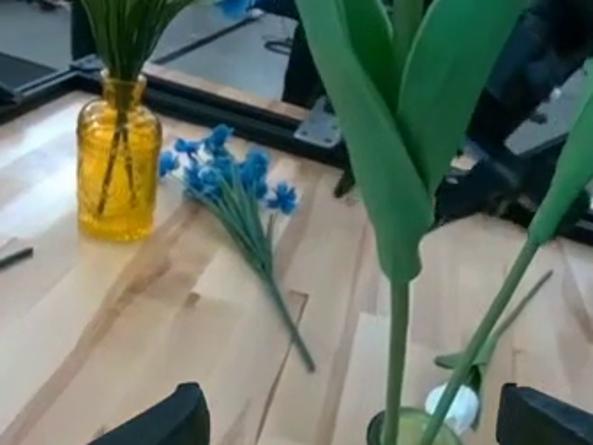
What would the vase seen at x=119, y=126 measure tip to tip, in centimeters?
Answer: 12.5
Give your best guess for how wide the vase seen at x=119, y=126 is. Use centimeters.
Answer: 6.0
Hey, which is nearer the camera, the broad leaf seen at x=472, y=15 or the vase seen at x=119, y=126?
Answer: broad leaf
